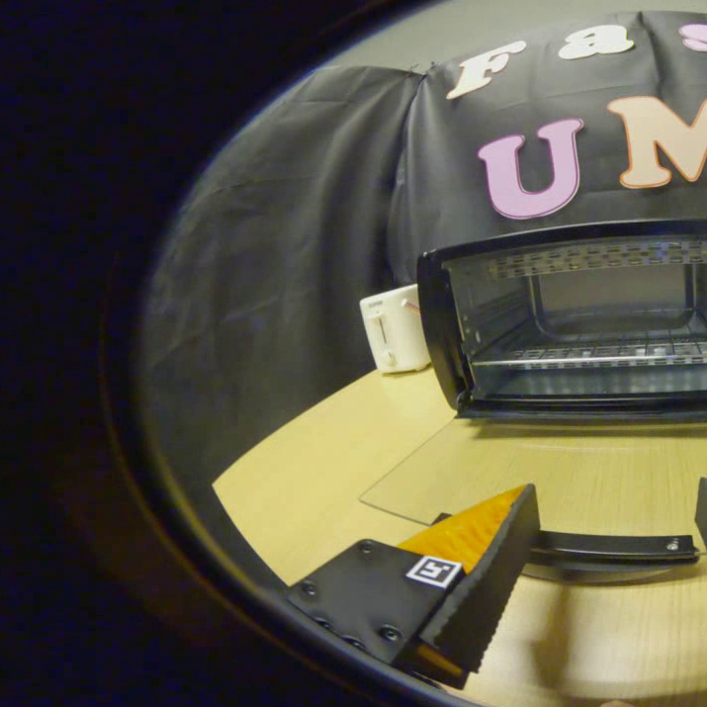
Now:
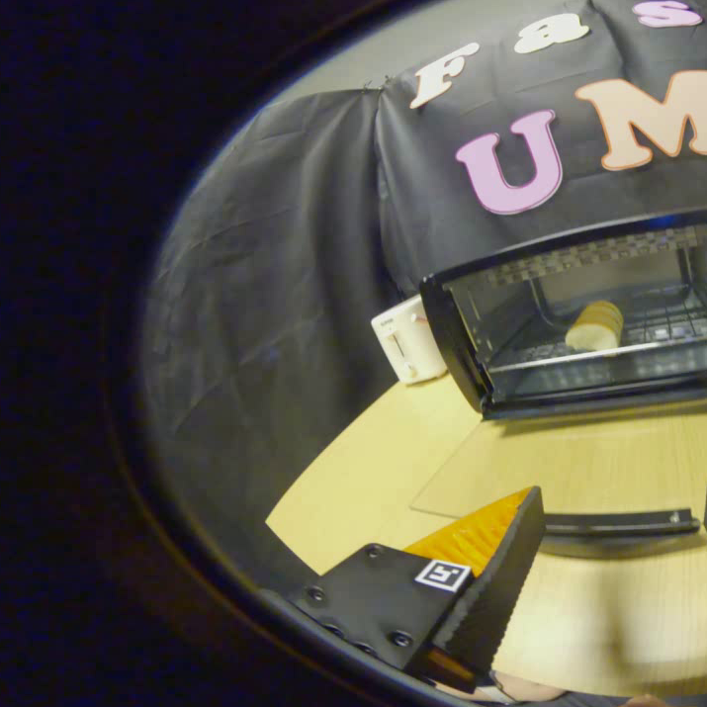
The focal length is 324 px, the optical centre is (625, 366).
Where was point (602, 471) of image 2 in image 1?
[582, 487]
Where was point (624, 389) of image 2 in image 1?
[616, 402]
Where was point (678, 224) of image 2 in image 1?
[698, 235]
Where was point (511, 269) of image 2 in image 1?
[515, 263]
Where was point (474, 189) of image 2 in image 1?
[488, 189]
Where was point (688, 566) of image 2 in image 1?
[677, 599]
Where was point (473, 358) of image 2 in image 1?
[458, 348]
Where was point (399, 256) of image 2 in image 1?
[402, 246]
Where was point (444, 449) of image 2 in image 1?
[409, 444]
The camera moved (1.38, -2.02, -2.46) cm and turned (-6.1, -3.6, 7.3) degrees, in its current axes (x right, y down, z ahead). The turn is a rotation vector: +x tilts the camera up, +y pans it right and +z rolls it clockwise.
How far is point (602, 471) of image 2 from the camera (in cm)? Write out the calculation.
Match in image 1: (582, 487)
Lens distortion: too large to triangulate
Depth ≈ 26.1 cm
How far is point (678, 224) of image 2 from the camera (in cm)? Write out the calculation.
Match in image 1: (698, 235)
Lens distortion: too large to triangulate
Depth ≈ 22.8 cm
